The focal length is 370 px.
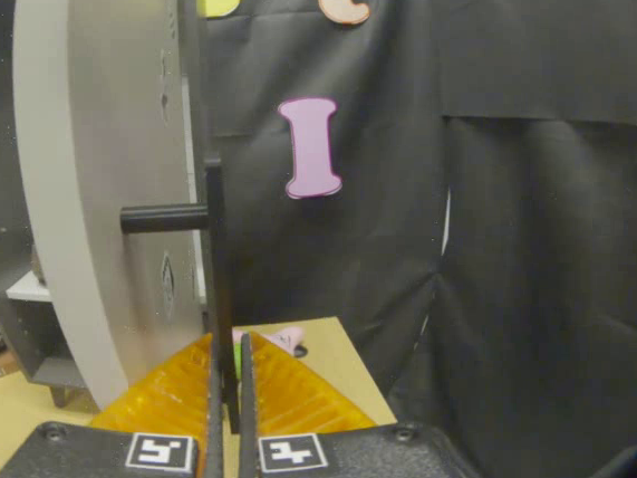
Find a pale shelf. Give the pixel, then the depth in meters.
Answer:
[28, 288], 0.439 meters

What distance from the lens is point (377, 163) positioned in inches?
42.02

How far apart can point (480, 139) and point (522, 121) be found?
0.569 feet

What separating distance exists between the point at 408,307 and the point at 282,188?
686 millimetres

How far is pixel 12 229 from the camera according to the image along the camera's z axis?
0.449m

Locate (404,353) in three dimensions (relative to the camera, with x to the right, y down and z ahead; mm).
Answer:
(356, 511, 1355)

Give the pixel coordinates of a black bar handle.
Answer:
[214, 235]

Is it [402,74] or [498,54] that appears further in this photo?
[402,74]

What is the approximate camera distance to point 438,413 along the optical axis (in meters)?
1.188

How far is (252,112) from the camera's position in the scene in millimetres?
912

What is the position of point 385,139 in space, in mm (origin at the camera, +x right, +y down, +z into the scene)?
(211, -332, 1050)

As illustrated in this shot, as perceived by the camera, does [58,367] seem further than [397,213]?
No

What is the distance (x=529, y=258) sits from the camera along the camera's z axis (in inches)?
33.78

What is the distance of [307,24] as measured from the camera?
0.870 m

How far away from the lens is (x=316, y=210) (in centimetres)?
105.7

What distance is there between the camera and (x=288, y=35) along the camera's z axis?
86.6cm

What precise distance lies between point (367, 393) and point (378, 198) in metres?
0.645

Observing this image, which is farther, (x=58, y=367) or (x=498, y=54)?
(x=498, y=54)

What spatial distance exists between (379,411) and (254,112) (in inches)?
34.51
